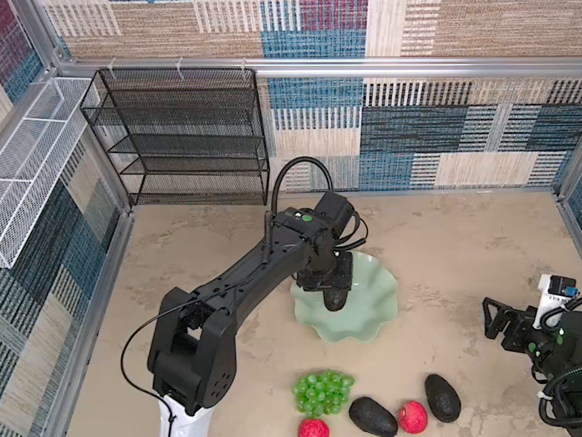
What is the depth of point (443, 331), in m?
0.995
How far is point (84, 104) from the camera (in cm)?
87.8
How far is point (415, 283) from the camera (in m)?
1.051
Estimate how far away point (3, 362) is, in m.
0.803
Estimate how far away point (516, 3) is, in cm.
88.9
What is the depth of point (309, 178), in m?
1.231
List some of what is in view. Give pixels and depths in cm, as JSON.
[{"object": "black wire shelf rack", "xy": [195, 135], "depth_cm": 112.3}]
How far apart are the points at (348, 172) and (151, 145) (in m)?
0.504
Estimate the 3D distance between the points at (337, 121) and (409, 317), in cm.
49.2
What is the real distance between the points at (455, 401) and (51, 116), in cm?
95.4
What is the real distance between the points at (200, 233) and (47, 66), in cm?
47.7
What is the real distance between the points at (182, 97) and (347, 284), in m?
0.592
